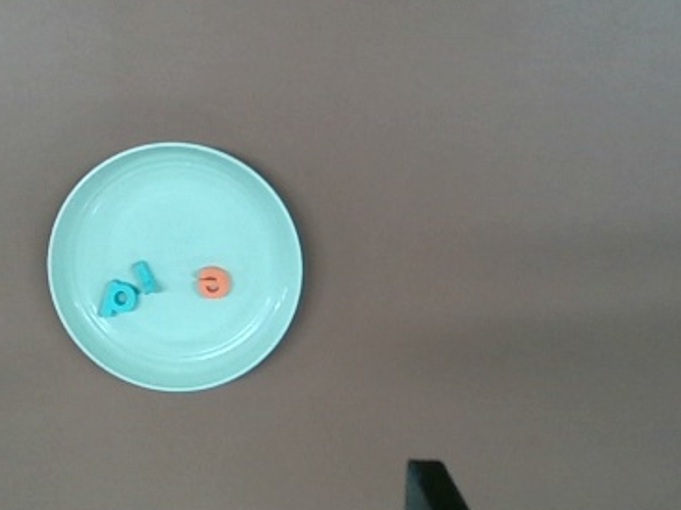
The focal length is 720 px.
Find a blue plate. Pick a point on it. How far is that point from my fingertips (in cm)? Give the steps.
Where the fingertips would meet: at (202, 475), depth: about 16.4 cm
Blue plate: at (184, 210), depth: about 57.1 cm
Forward = object depth - fingertip depth = 57.1 - 16.4 = 40.7 cm
Right of the fingertips: about -4.1 cm
Down from the fingertips: about -6.3 cm
Total distance = sqrt(forward^2 + right^2 + down^2) = sqrt(40.7^2 + (-4.1)^2 + (-6.3)^2) = 41.4 cm
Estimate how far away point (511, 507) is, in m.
0.601
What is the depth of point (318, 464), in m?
0.605
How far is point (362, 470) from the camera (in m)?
0.603
